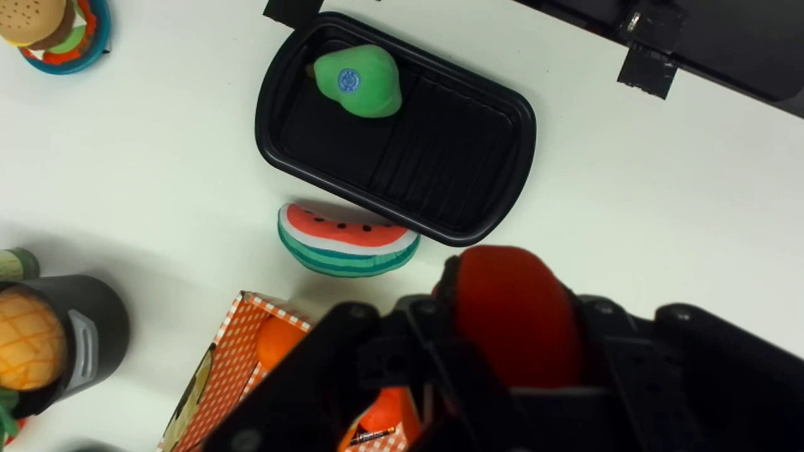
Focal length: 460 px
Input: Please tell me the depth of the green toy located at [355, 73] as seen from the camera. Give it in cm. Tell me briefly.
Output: 38.9 centimeters or so.
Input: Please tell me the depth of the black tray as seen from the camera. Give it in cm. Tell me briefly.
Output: 44.5 centimeters or so.
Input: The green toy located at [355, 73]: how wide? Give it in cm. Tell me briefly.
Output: I'd put it at 7.2 centimeters.
